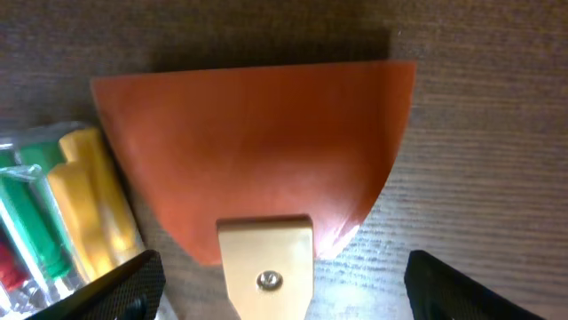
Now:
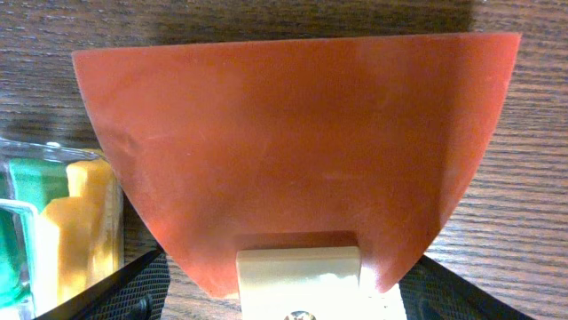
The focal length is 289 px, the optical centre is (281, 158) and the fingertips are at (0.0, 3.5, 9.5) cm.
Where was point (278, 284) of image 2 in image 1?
[252, 249]
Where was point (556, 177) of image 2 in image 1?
[465, 164]
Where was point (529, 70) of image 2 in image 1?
[437, 84]
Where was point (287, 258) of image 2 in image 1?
[257, 229]
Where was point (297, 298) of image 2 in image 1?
[267, 260]
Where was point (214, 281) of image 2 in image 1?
[202, 250]
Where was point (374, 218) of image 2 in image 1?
[321, 198]
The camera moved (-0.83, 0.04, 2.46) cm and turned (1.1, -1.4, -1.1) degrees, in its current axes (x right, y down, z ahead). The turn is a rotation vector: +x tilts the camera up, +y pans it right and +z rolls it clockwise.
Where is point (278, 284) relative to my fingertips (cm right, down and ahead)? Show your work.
Match in image 1: (252, 249)
Lens distortion: small
With the camera's turn undone = (252, 249) rotated by (-1.1, 1.4, 1.1) degrees = (257, 254)
Shift in y = 254 − 284 = -30 px
Pixels from centre = 254 − 158 = 96 px
Depth = (focal length × move down − pixels from centre × move ahead) / shift = (289 × 0.04 − 96 × 2.46) / (-30) = (11.56 − 236.16) / (-30) = -224.6 / (-30) = 7.5 cm
Right of the camera = (x − centre x) × depth / focal length = (278 − 281) × 7.5 / 289 = -0.1 cm
Down from the camera = (y − centre y) × depth / focal length = (284 − 158) × 7.5 / 289 = 3.3 cm
Offset = (right, down, depth) − fingertips = (-0.1, 3.3, 7.5) − (0.0, 3.5, 9.5) = (-0.1, -0.2, -2.0) cm
Between the fingers? maybe
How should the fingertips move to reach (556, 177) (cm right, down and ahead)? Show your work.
Match in image 1: (465, 164)
Lens distortion: small
With the camera's turn undone = (465, 164) rotated by (-1.1, 1.4, 1.1) degrees = (475, 173)
Shift in x = 475 − 556 = -81 px
Pixels from centre = 475 − 281 = 194 px
Depth = (focal length × move right − pixels from centre × move ahead) / shift = (289 × (-0.83) − 194 × 2.46) / (-81) = (-239.87 − 477.24) / (-81) = -717.11 / (-81) = 8.9 cm
Right of the camera = (x − centre x) × depth / focal length = (556 − 281) × 8.9 / 289 = 8.5 cm
Down from the camera = (y − centre y) × depth / focal length = (177 − 158) × 8.9 / 289 = 0.6 cm
Offset = (right, down, depth) − fingertips = (8.5, 0.6, 8.9) − (0.0, 3.5, 9.5) = (8.5, -2.9, -0.6) cm
Between the fingers? no
